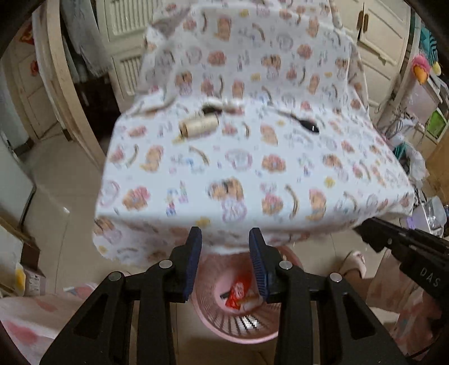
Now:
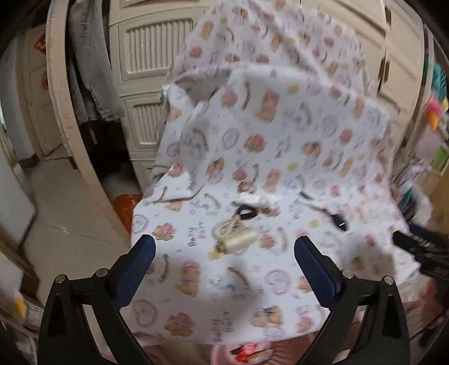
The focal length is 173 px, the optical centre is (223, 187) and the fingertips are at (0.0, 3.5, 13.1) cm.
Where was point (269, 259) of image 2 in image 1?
[230, 142]
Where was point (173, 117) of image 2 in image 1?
[150, 50]
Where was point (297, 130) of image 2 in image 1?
[253, 45]
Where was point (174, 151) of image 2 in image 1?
[151, 76]
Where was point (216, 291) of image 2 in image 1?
[175, 167]
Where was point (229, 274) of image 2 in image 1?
[190, 153]
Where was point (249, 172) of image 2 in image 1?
[215, 83]
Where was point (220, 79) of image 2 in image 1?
[183, 15]
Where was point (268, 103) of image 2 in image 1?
[223, 25]
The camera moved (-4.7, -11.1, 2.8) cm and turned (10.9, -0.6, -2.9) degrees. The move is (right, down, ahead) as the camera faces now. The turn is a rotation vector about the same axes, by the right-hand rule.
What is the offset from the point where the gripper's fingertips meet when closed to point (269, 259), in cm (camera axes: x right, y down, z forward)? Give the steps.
Match in image 1: (230, 142)
Lens distortion: too large to triangulate
Estimated depth ~ 20.8 cm
Right of the camera ~ 6.1 cm
Down from the camera ~ 9.6 cm
Offset = (right, down, depth) - fingertips = (6.1, 9.6, 20.8) - (0.0, 3.5, 13.1) = (6.1, 6.1, 7.7) cm
Between the fingers? no
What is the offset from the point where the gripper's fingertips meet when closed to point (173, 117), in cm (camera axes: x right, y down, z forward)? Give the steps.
Match in image 1: (150, 50)
Lens distortion: too large to triangulate
Estimated depth ~ 25.1 cm
Right of the camera ~ -8.0 cm
Down from the camera ~ -11.1 cm
Offset = (right, down, depth) - fingertips = (-8.0, -11.1, 25.1) - (0.0, 3.5, 13.1) = (-8.0, -14.6, 12.0) cm
Between the fingers? no
